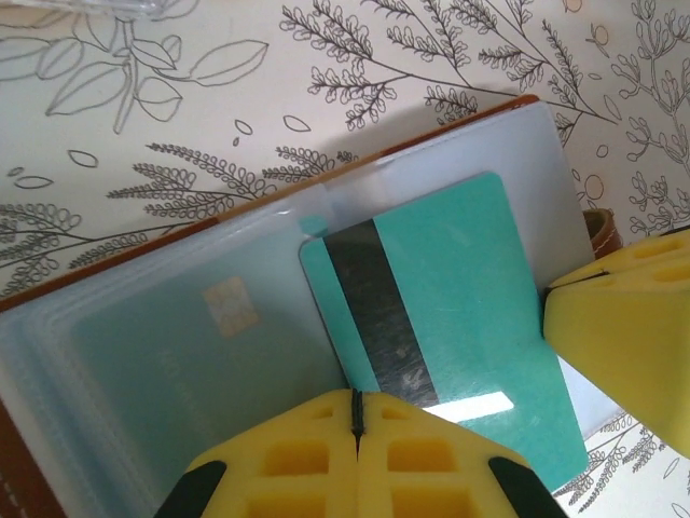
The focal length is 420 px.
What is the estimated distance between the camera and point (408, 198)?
0.328 ft

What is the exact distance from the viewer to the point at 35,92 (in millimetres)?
84

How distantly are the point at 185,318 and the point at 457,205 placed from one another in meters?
0.066

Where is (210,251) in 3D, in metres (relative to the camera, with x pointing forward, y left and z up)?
(0.085, 0.028, 0.002)

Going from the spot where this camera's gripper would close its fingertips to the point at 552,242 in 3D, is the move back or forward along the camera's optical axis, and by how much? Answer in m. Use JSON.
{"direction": "forward", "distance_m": 0.019}

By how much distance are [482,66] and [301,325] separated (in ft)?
0.317

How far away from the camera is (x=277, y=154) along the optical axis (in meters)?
0.103

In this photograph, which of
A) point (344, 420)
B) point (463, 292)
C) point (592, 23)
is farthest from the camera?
point (592, 23)

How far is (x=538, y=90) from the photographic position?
136 millimetres

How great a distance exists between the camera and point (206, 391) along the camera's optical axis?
8.5 cm

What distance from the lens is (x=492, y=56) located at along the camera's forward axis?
12.9cm

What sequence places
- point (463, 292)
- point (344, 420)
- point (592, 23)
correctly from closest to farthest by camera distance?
point (344, 420) → point (463, 292) → point (592, 23)

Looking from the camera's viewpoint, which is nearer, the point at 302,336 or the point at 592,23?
the point at 302,336

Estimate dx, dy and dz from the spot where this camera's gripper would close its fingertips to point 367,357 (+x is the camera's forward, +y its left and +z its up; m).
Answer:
(0.002, -0.002, 0.012)

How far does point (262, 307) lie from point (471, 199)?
56 mm

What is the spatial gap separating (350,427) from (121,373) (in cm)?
4.5

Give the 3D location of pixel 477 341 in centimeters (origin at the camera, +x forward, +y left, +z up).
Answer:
(10.4, -3.2, -2.0)

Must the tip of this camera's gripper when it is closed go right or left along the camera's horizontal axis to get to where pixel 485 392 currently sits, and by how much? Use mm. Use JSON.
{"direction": "right", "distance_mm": 33}

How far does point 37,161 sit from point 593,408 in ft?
0.497

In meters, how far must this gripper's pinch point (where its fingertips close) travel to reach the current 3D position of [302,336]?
0.021

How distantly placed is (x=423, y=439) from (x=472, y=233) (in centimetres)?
5.2

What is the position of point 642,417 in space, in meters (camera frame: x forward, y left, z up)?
(0.086, -0.061, -0.033)

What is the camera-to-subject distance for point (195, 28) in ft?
0.315

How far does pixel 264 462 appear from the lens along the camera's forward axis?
0.222 feet

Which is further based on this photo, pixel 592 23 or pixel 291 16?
pixel 592 23

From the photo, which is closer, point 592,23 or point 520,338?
point 520,338

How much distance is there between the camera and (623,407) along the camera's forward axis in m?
0.090
